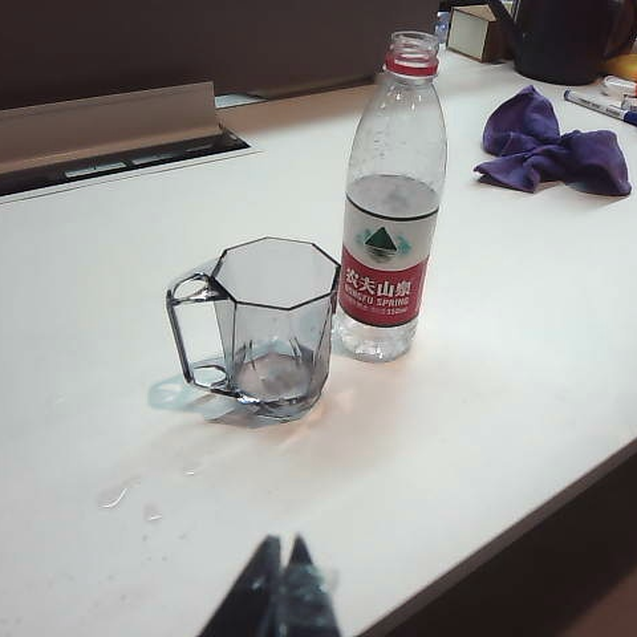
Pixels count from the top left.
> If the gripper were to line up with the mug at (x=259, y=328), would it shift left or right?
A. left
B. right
A
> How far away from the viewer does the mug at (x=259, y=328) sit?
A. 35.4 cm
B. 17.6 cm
A
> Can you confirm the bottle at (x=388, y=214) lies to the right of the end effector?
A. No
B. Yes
B
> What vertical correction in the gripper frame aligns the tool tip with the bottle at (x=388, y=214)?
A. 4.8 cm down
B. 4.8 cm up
A
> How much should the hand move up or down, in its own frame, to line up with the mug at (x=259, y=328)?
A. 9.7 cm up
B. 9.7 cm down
B
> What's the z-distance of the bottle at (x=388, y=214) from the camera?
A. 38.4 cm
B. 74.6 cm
A
